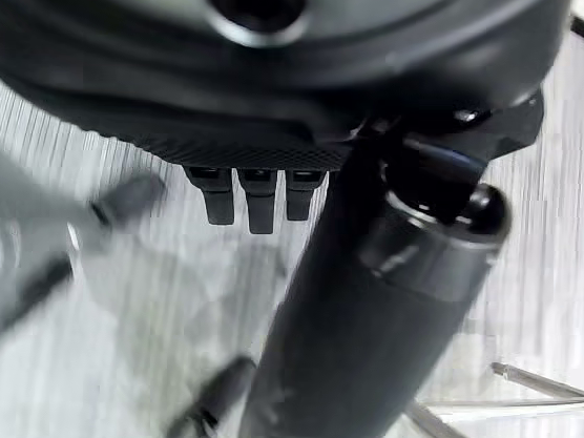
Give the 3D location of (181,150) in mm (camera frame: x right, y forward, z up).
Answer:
(-27, 79, 17)

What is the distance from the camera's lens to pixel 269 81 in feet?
0.174

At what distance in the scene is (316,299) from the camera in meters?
0.071

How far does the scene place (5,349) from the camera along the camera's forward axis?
53.7cm

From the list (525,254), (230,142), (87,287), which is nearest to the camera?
(230,142)

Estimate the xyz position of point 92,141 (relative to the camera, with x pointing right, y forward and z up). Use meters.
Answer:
(-0.360, 0.589, 0.140)

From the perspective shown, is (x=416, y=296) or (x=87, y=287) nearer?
(x=416, y=296)

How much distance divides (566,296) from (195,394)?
3.210 feet

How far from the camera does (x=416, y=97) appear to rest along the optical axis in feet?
0.178

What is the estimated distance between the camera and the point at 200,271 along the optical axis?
2.023 ft

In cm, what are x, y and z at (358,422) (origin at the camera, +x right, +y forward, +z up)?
(1.7, 7.9, -5.2)

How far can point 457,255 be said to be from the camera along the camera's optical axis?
0.057 meters

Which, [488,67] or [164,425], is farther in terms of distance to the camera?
[164,425]

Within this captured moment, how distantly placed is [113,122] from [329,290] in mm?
56

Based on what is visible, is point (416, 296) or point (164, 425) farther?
point (164, 425)

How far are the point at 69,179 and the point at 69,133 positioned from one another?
0.081 metres

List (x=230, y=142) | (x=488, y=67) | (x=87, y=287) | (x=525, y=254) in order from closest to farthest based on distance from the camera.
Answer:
(x=488, y=67) < (x=230, y=142) < (x=87, y=287) < (x=525, y=254)

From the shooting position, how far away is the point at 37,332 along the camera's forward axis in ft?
1.802

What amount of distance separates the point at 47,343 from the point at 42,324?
36mm

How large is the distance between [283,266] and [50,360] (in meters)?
0.437

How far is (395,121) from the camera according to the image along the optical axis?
0.060 meters

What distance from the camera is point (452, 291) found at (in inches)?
2.36

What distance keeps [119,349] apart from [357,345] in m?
0.638
